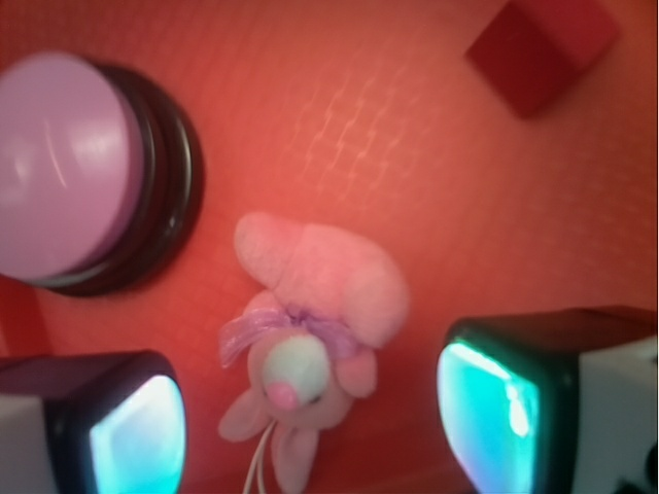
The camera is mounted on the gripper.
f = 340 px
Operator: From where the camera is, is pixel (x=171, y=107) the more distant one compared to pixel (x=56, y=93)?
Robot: Yes.
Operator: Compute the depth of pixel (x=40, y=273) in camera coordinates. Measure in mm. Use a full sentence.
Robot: Looking through the camera, pixel (x=40, y=273) is about 97 millimeters away.
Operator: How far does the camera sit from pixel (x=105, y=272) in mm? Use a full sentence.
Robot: The camera is separated from pixel (x=105, y=272) by 108 millimeters.
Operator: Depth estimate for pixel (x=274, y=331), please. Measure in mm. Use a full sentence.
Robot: The camera sees pixel (x=274, y=331) at a depth of 96 millimeters.
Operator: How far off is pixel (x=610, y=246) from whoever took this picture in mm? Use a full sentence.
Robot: From where the picture was taken, pixel (x=610, y=246) is about 111 millimeters away.
